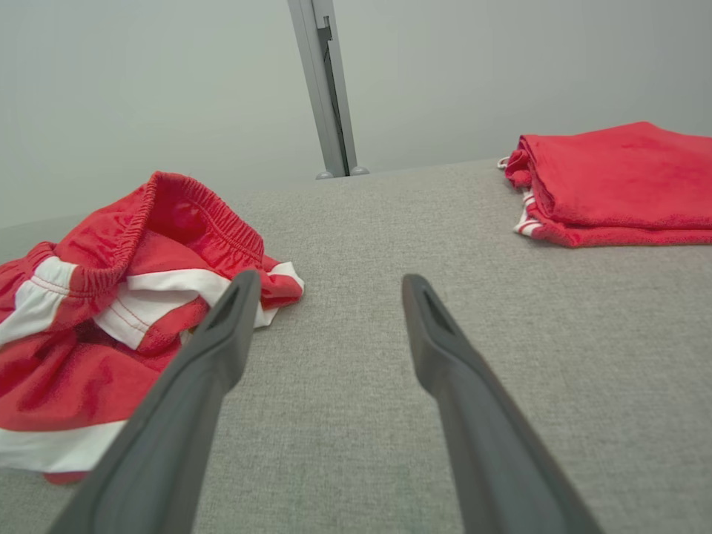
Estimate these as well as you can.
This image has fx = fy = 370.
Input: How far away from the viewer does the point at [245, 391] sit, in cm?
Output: 20.4
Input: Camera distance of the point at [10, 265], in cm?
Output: 18.3
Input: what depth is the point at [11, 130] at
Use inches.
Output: 27.8
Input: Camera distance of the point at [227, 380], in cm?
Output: 8.1
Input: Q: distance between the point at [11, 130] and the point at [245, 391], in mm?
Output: 916
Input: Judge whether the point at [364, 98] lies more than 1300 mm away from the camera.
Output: nope
